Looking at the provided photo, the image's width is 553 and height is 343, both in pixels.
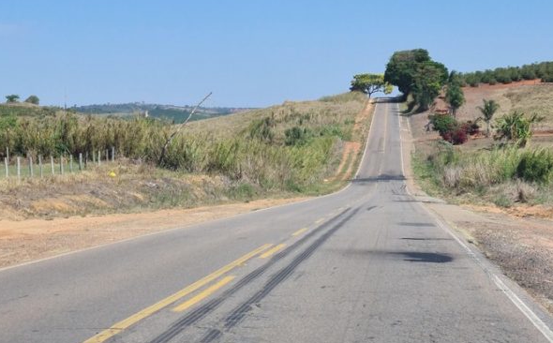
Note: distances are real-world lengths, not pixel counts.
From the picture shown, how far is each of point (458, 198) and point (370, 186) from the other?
20.6 metres

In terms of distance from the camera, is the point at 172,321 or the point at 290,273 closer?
the point at 172,321

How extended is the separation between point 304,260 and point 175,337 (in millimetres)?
6421

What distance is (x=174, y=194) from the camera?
118 ft

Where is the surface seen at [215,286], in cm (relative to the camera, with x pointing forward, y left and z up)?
(1043, 90, -168)

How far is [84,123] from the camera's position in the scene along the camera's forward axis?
139ft

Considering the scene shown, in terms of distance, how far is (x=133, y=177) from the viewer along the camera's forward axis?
117 feet

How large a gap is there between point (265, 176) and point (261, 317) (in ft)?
145

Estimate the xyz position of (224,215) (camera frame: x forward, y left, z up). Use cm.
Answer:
(2797, 204, -171)

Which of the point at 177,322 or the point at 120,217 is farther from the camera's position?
the point at 120,217

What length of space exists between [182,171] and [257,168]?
9.68 meters

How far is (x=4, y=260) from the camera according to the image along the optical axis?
1382 cm

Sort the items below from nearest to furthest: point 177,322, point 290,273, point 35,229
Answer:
point 177,322 → point 290,273 → point 35,229

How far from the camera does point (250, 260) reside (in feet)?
43.6

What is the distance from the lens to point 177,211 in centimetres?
3034

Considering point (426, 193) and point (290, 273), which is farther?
point (426, 193)

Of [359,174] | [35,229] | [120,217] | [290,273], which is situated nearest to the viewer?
[290,273]

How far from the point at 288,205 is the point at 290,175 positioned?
75.9 feet

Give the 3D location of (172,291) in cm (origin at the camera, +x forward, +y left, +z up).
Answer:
(1003, 146, -170)

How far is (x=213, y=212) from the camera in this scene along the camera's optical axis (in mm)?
29816

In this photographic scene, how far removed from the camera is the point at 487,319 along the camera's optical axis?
847 cm

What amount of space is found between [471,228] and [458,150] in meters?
57.3

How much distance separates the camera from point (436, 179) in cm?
6426
